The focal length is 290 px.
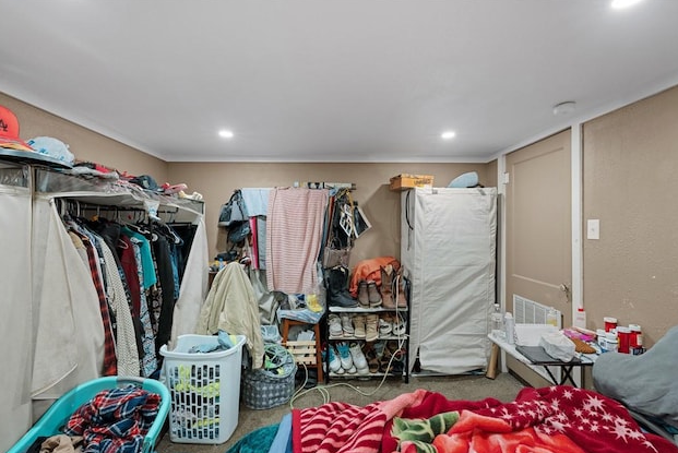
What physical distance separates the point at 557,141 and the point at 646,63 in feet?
3.03

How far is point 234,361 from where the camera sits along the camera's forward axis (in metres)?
1.99

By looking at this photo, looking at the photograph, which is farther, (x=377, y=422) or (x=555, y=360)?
(x=555, y=360)

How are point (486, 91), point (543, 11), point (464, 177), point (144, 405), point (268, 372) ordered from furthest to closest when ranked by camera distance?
point (464, 177), point (268, 372), point (486, 91), point (144, 405), point (543, 11)

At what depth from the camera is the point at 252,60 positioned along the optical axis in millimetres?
1373

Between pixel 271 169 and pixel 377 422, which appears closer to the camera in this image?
pixel 377 422

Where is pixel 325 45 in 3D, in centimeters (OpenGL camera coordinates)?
(-6, 78, -125)

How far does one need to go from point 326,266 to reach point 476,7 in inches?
92.4

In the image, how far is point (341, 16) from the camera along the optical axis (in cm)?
107

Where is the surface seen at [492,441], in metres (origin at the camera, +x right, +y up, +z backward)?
(0.59, -0.82, -1.09)

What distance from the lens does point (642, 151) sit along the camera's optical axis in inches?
65.1

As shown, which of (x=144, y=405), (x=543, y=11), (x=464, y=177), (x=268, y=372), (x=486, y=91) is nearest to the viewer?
(x=543, y=11)

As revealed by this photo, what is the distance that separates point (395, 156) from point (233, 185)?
6.12ft

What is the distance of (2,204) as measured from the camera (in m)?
1.08

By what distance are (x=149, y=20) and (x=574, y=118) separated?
2.60 metres

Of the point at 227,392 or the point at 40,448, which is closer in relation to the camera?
the point at 40,448

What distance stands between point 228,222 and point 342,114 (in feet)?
5.97

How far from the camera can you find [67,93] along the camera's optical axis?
172 cm

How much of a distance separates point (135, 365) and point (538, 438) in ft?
6.60

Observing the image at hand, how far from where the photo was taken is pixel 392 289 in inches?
113

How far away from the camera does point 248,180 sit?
10.7 feet

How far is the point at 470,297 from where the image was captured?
2.78 metres

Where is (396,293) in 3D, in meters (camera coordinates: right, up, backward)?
(0.57, -0.66, -2.81)
